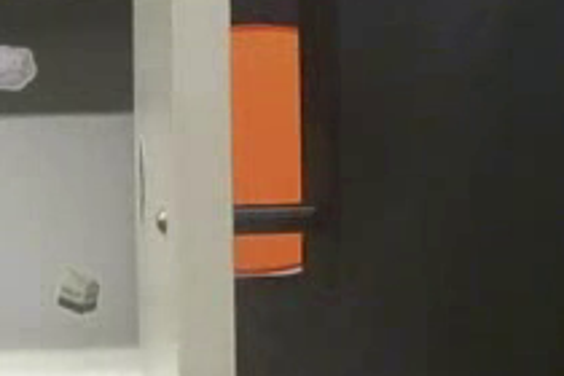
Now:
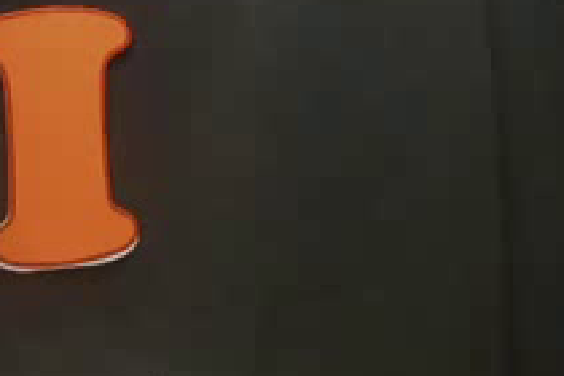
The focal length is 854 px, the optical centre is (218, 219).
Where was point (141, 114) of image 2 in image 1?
[348, 131]
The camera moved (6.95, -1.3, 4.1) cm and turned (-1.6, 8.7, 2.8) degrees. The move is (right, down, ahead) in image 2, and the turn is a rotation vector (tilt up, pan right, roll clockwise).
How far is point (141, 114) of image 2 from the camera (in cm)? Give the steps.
In image 1: (348, 131)
Lens distortion: too large to triangulate
Depth by eye ≈ 84.5 cm
